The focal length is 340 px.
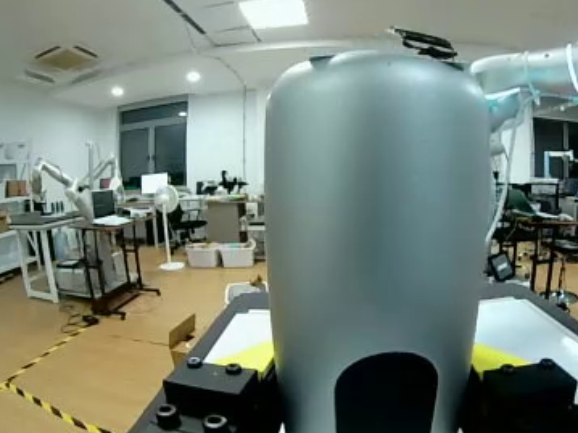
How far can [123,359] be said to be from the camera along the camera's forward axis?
5.990 feet

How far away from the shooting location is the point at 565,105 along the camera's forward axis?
3712mm

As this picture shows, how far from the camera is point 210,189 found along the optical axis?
4.610 meters

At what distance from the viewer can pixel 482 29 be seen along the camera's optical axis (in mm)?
2833

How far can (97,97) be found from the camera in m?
4.869

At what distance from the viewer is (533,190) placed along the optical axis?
3.646m

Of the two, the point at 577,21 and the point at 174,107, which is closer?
the point at 577,21

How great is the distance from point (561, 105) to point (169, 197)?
5.706 m

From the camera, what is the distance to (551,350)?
14.07 inches

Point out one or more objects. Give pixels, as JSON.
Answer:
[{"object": "inspection probe", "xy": [377, 309]}]

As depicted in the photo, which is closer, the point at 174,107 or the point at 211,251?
the point at 211,251

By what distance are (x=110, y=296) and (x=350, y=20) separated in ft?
11.494

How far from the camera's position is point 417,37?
1.366m

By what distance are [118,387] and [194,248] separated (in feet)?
8.001

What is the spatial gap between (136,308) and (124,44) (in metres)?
2.794

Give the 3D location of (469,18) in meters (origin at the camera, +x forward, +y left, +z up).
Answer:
(2.649, -1.681, 2.039)

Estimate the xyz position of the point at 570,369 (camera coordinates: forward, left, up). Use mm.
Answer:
(299, -355, -210)

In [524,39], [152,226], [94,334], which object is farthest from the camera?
[152,226]
